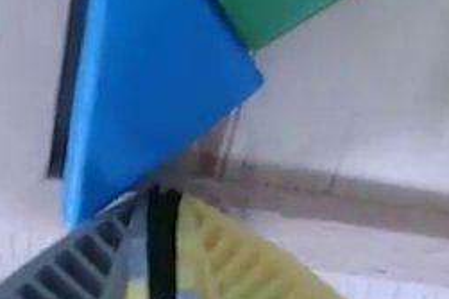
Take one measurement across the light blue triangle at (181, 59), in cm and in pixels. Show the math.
Physical span: about 2.4 cm
Edges: (77, 47), (256, 69)
Span in pixels = sqrt((256 - 77)^2 + (69 - 47)^2) = 180 px
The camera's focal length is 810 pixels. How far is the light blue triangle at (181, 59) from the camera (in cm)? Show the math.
Distance = focal length * physical span / span in pixels = 810 * 2.4 / 180 = 10.8 cm
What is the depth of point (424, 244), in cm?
12.9
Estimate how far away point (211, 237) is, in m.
0.11
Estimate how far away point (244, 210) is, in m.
0.12
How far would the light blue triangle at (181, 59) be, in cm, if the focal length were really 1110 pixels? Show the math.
Distance = focal length * physical span / span in pixels = 1110 * 2.4 / 180 = 14.8 cm
